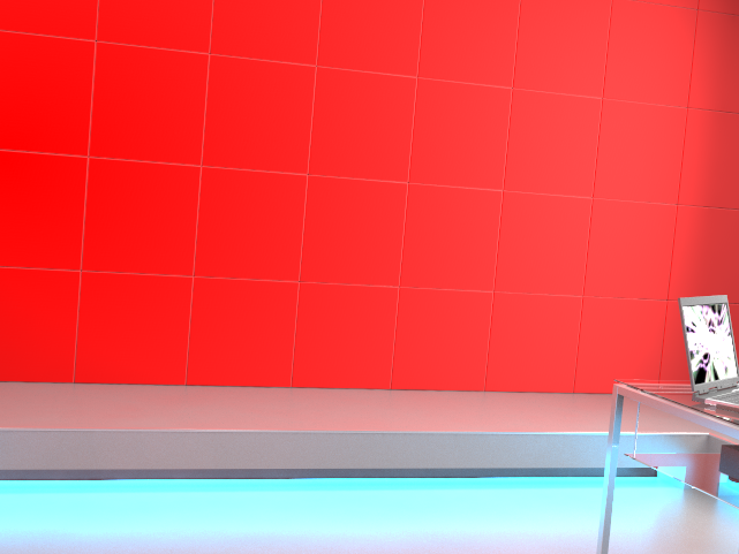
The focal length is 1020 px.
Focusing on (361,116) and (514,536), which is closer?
(514,536)

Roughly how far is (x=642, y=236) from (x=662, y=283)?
0.92 ft

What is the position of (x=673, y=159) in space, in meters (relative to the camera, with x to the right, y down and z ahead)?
(1.56, -0.61, 5.37)

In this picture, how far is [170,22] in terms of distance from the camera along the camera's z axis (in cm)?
441

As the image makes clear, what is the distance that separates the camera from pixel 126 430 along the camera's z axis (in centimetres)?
375

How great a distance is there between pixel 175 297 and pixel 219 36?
1187mm

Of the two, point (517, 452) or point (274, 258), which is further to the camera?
point (274, 258)

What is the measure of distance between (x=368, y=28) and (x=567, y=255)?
153 centimetres

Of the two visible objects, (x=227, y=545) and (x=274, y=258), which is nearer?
(x=227, y=545)

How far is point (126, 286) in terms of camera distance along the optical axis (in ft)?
14.7

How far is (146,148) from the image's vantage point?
14.6ft

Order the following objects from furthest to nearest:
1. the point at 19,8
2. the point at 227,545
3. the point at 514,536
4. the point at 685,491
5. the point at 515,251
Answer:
the point at 515,251, the point at 685,491, the point at 19,8, the point at 514,536, the point at 227,545

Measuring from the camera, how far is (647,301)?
541 cm

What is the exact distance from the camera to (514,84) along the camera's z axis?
5.02m

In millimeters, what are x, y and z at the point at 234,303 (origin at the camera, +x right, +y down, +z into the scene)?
(-618, 121, 4657)

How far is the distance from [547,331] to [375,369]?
0.93 meters

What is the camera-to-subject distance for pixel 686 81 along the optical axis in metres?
5.35

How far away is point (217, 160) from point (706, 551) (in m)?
2.53

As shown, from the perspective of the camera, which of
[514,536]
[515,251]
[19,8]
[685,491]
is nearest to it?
[514,536]

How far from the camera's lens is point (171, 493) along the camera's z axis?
12.6ft

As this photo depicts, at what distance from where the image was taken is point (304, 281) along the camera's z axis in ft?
15.6

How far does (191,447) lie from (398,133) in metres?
1.84

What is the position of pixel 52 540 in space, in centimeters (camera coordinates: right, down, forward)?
(-102, 85, 325)
